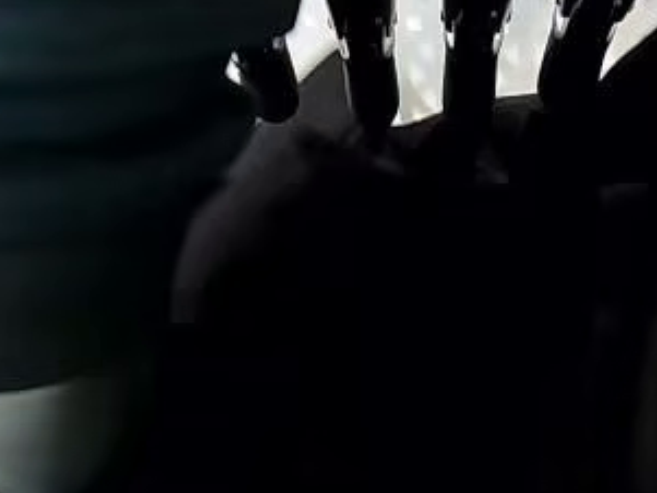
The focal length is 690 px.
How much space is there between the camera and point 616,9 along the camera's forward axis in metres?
0.115

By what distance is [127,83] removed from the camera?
0.059 metres

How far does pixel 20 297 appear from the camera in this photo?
0.264 ft

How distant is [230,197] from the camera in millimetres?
145

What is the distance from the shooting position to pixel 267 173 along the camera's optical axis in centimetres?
14.6

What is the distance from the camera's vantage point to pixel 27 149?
0.192 ft

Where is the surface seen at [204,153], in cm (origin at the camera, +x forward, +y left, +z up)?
(7.3, 1.3, 0.9)

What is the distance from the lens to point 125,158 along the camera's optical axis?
0.063 m

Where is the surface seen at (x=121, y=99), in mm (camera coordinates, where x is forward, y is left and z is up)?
(60, 17, 12)

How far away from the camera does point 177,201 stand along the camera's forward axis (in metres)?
0.079

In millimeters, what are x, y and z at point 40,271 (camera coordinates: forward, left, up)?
(78, 31, -3)

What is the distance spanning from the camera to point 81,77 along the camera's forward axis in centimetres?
5.8
